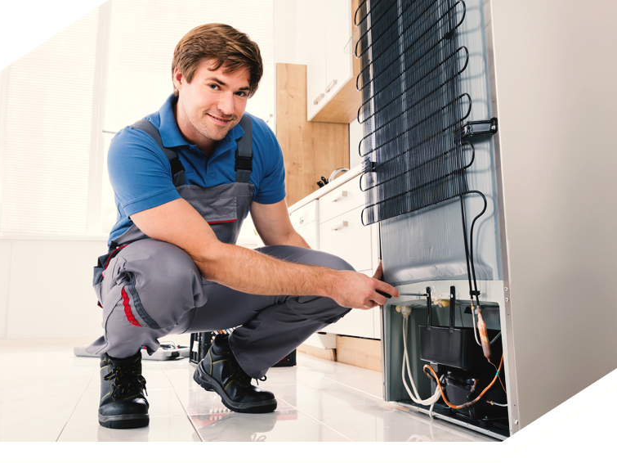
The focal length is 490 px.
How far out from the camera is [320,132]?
345 centimetres

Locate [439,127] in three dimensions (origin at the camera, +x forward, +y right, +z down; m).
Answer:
(1.15, 0.30, -0.24)

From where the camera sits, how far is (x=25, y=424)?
1.16m

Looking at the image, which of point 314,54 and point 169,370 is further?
point 314,54

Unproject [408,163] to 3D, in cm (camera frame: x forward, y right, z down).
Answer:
(127, 26, -18)

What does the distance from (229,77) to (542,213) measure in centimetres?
82

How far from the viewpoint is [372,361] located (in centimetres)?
230

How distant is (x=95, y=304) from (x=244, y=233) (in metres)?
1.36

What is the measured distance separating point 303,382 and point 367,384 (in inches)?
9.5

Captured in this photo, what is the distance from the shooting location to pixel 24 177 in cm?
414

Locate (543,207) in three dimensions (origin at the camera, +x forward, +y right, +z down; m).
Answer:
(1.02, 0.49, -0.05)

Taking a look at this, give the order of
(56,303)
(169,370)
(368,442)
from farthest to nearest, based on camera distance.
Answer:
1. (56,303)
2. (169,370)
3. (368,442)

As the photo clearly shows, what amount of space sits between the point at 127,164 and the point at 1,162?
364 cm

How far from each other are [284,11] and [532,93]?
3.74 m

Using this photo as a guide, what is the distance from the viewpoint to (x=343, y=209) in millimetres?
2287

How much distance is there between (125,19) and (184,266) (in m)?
4.14

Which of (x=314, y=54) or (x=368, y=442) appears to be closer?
(x=368, y=442)

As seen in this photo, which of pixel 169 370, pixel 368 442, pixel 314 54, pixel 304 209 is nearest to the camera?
pixel 368 442

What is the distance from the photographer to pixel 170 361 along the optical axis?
8.67 feet

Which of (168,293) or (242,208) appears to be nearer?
(168,293)

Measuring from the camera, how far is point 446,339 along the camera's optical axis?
1117 mm

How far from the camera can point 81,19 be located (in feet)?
14.5

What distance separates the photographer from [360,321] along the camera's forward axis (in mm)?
2186
